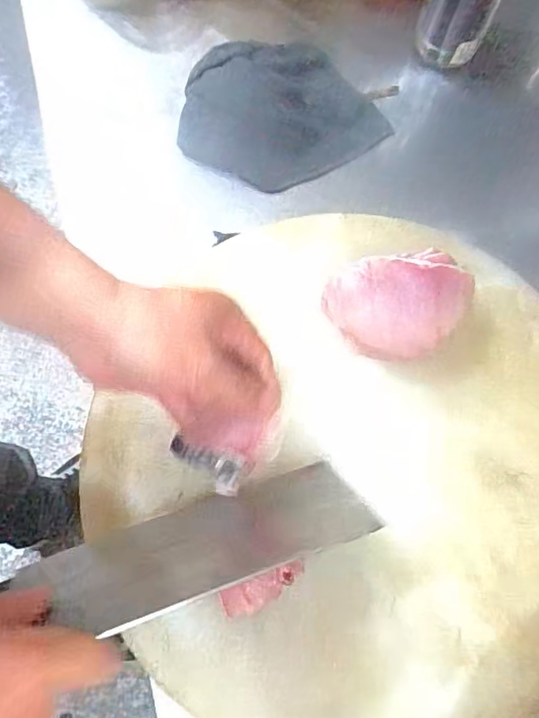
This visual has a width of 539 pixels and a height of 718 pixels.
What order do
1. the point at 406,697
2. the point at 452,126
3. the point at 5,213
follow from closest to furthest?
the point at 5,213 < the point at 406,697 < the point at 452,126

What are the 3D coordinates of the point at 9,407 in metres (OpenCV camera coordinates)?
(-0.568, 0.106, 1.216)

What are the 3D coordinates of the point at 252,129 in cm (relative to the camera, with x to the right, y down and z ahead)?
(-1.6, -21.1, 51.4)

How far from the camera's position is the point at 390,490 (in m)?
0.419

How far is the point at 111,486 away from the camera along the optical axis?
0.412 metres

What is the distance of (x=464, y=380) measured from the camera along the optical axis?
440mm

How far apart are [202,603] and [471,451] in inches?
8.96

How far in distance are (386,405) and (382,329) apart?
67 millimetres

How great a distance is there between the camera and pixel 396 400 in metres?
0.436

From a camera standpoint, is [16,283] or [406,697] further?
[406,697]

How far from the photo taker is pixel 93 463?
1.359 ft

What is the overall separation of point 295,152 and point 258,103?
0.180 feet

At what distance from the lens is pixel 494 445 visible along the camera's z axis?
16.90 inches

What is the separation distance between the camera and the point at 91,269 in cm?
30.1

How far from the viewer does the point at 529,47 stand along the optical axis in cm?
62.1

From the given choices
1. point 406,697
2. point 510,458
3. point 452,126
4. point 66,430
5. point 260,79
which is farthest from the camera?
point 66,430

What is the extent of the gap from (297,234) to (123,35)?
297mm

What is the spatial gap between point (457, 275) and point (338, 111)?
213 millimetres

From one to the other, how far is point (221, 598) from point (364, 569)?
105 mm

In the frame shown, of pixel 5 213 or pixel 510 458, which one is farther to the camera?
pixel 510 458

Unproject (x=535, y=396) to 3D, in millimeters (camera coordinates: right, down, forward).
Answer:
(211, 29, 443)

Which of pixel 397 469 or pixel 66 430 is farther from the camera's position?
pixel 66 430

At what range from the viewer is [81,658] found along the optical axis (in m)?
0.284
